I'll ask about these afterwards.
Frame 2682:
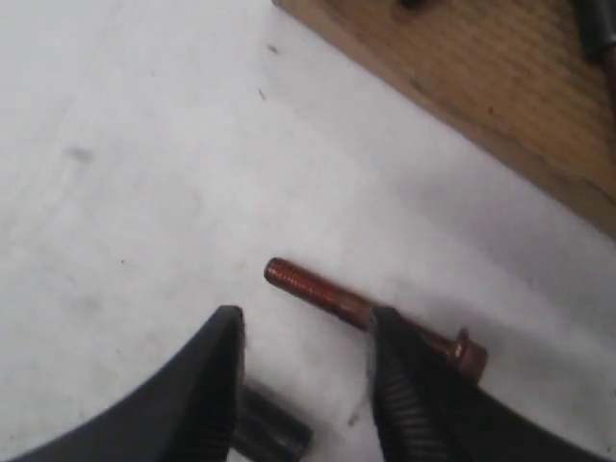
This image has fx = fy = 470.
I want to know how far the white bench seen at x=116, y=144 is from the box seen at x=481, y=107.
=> Going straight from the white bench seen at x=116, y=144 to the box seen at x=481, y=107 covers 138 mm.
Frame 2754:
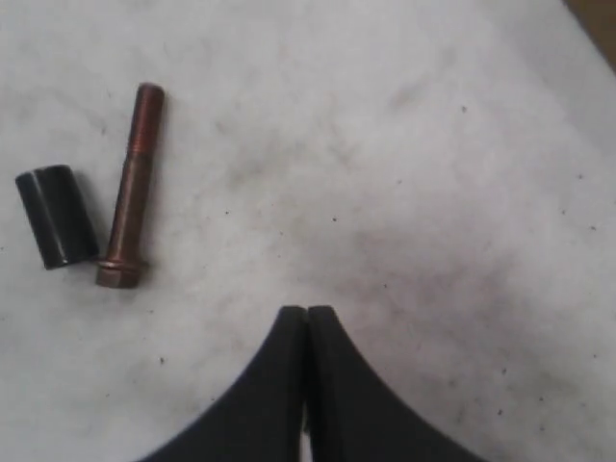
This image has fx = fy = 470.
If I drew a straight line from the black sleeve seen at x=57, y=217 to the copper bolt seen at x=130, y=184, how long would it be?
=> The distance from the black sleeve seen at x=57, y=217 to the copper bolt seen at x=130, y=184 is 26 mm.
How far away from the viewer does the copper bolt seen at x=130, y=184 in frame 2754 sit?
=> The camera is separated from the copper bolt seen at x=130, y=184 in frame 2754 by 171 mm.
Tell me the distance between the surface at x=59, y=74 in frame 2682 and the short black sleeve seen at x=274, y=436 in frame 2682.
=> The surface at x=59, y=74 in frame 2682 and the short black sleeve seen at x=274, y=436 in frame 2682 sit about 166 mm from each other.
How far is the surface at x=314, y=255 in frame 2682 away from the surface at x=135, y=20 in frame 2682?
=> The surface at x=314, y=255 in frame 2682 and the surface at x=135, y=20 in frame 2682 sit about 119 mm from each other.
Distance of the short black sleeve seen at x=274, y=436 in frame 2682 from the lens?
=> From where the picture was taken, the short black sleeve seen at x=274, y=436 in frame 2682 is about 158 mm away.
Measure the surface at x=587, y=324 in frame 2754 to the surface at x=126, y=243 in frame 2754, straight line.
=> A string stretched from the surface at x=587, y=324 in frame 2754 to the surface at x=126, y=243 in frame 2754 would measure 178 mm.
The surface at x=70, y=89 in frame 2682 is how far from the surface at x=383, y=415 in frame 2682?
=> Measured in 3D, the distance from the surface at x=383, y=415 in frame 2682 to the surface at x=70, y=89 in frame 2682 is 175 mm.
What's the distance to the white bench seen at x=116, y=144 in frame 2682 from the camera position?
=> The distance from the camera to the white bench seen at x=116, y=144 in frame 2682 is 190 mm.
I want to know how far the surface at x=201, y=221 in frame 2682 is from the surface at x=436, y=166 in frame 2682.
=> A straight line from the surface at x=201, y=221 in frame 2682 to the surface at x=436, y=166 in frame 2682 would be 89 mm long.
